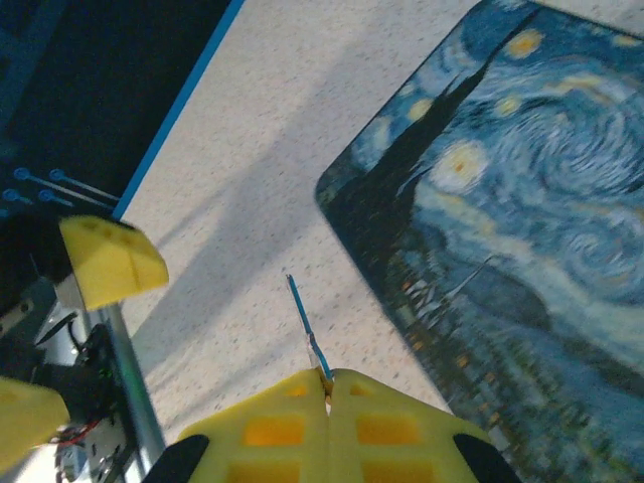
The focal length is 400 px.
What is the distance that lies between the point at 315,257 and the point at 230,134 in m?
0.23

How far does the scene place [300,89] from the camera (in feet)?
1.28

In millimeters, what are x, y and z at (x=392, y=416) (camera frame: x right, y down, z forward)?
(13, 31, 71)

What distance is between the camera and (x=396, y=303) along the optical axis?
0.16 metres

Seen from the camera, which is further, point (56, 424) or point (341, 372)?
point (56, 424)

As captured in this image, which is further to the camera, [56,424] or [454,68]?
[454,68]

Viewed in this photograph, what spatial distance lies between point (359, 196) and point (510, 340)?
93 mm

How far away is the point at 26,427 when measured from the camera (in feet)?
0.43

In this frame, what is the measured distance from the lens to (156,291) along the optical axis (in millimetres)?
451

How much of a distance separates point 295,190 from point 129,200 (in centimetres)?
41.0

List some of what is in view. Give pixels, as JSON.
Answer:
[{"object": "key", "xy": [307, 330]}]

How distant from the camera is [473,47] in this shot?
0.17 meters

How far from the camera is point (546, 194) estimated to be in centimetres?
13.2

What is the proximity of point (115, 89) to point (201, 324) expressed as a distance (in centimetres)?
43.7

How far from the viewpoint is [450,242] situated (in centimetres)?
15.0

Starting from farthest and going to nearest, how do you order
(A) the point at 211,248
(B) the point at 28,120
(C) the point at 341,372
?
(B) the point at 28,120
(A) the point at 211,248
(C) the point at 341,372

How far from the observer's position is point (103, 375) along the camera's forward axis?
0.44 m

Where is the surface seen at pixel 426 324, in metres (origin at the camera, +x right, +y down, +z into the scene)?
(0.038, 0.029, 0.145)
